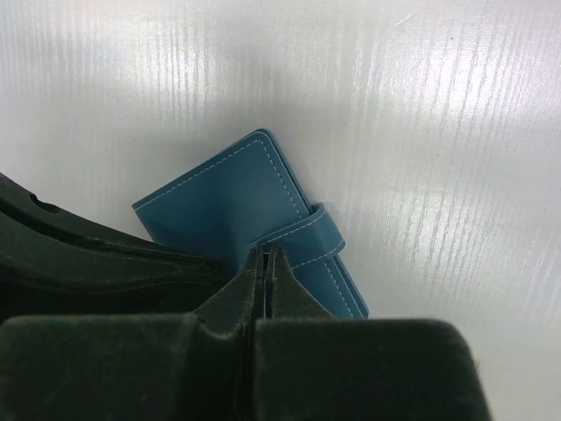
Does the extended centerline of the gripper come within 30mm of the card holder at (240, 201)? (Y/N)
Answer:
Y.
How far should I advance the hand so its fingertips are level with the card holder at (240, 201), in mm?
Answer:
20mm.
